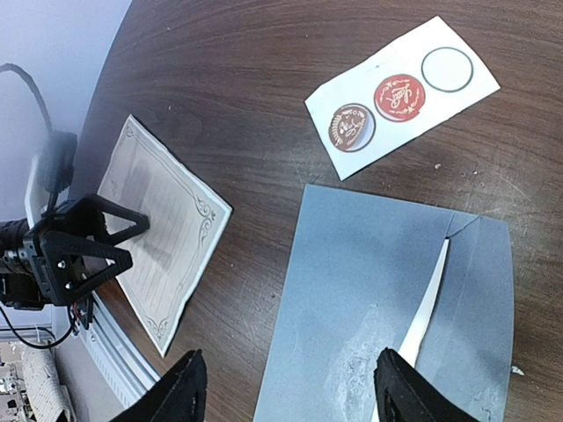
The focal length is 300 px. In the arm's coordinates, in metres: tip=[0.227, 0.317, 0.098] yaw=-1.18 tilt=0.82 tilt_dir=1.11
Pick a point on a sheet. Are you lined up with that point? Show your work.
Sheet: pixel (427, 76)
Where the gripper would land, going straight down: (374, 320)
Error right in the picture ≈ 0.048 m
Error up in the picture ≈ 0.142 m
Picture right, in the arm's axes = (cos(yaw), sin(yaw)) = (cos(-1.18), sin(-1.18)) = (0.381, -0.925)
Picture up, in the arm's axes = (-sin(yaw), cos(yaw)) = (0.925, 0.381)
Move = error right * picture right + error up * picture up = 0.048 * (0.381, -0.925) + 0.142 * (0.925, 0.381) = (0.150, 0.010) m
New position = tip + move = (0.227, 0.317) + (0.150, 0.010) = (0.377, 0.327) m
Length of the move = sqrt(0.150^2 + 0.010^2) = 0.150 m
Lined up (within 0.02 m)? 0.150 >= 0.02, so no
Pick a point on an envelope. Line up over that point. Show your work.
Envelope: pixel (366, 250)
Where the gripper would land, going straight down: (374, 320)
Error right in the picture ≈ -0.004 m
Error up in the picture ≈ 0.042 m
Picture right, in the arm's axes = (cos(yaw), sin(yaw)) = (cos(-1.18), sin(-1.18)) = (0.381, -0.925)
Picture up, in the arm's axes = (-sin(yaw), cos(yaw)) = (0.925, 0.381)
Move = error right * picture right + error up * picture up = -0.004 * (0.381, -0.925) + 0.042 * (0.925, 0.381) = (0.037, 0.020) m
New position = tip + move = (0.227, 0.317) + (0.037, 0.020) = (0.264, 0.337) m
Length of the move = sqrt(0.037^2 + 0.020^2) = 0.042 m
Lined up to begin with (within 0.02 m)? 0.042 >= 0.02, so no
